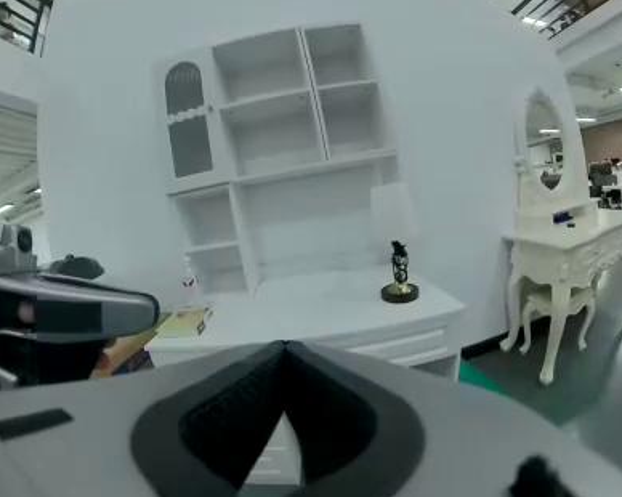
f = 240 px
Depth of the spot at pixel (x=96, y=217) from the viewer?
43.9 in

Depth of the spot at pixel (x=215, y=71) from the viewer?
34.0 in

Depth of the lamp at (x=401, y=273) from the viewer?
31.8 in

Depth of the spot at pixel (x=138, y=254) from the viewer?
46.1 in

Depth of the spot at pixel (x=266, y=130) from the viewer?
43.8 in

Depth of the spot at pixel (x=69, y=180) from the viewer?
41.5 in

